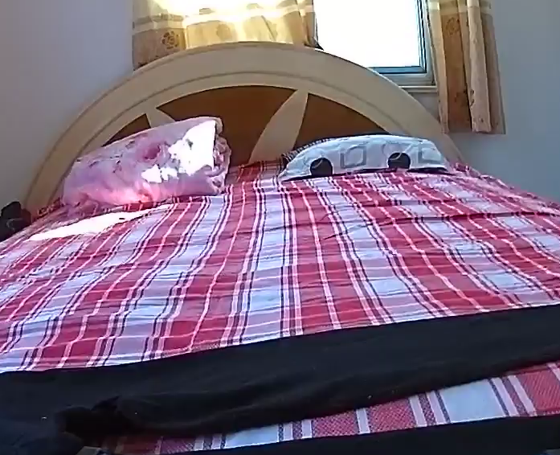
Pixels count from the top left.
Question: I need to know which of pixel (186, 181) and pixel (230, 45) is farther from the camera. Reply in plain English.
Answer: Pixel (230, 45) is the more distant one.

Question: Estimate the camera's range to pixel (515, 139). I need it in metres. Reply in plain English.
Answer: Estimated at 2.11 meters.

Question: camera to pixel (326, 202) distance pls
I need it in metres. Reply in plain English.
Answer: Estimated at 1.34 meters.

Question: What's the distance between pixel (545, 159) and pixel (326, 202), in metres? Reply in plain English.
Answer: ~1.42 meters

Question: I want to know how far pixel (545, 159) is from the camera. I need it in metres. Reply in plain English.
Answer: 2.14 meters or so.

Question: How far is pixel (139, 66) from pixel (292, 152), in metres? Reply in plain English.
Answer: They're about 0.77 meters apart.

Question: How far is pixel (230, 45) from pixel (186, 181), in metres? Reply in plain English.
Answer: Just about 0.74 meters.

